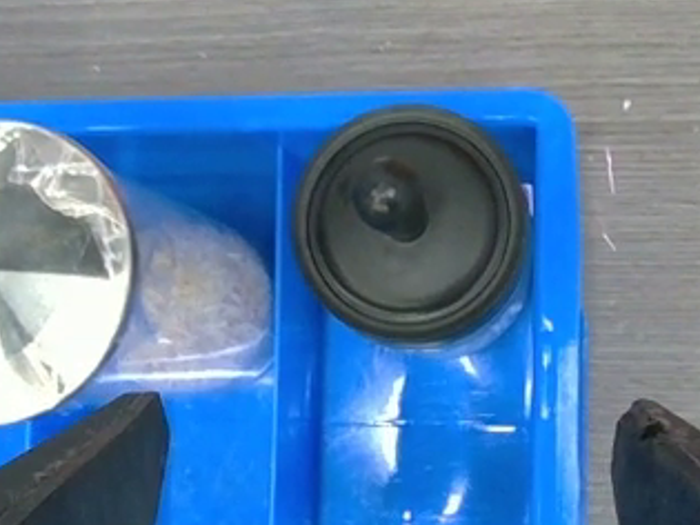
Prompt: depth of point (527, 147)
[centimetres] Format: JSON
Response: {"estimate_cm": 27.5}

Prompt: distance from camera to point (14, 288) (centimetres)? Format: JSON
Response: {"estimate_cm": 21.5}

Prompt: At what distance from the camera does point (365, 279) appear (centimetres)? Format: JSON
Response: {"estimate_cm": 24.7}

Prompt: How far back from the lens is point (603, 305) (centimetres)? Format: JSON
Response: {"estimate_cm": 34.6}

Prompt: Relative to point (132, 454), how far back does point (596, 368) sit (centimetres)? Format: JSON
Response: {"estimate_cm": 20.8}

Prompt: What is the depth value of point (392, 468) (centimetres)? Format: JSON
Response: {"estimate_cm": 35.0}

